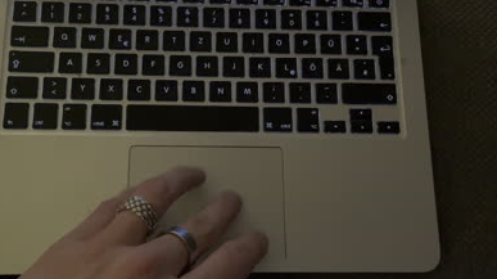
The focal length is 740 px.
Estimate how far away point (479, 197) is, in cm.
52.3
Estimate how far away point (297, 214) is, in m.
0.50
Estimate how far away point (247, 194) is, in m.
0.50
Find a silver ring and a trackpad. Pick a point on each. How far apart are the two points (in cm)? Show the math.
Silver ring: pixel (141, 211), depth ≈ 45.9 cm
Trackpad: pixel (221, 178), depth ≈ 50.0 cm
Offset across the image ≈ 5.3 cm
Depth offset = 50.0 − 45.9 = 4.1 cm
Distance = √(offset across the image² + depth offset²) = √(5.3² + 4.1²) = 6.7 cm
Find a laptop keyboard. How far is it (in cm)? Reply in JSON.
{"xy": [198, 62], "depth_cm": 51.2}
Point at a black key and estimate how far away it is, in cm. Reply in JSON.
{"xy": [193, 118], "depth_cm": 50.4}
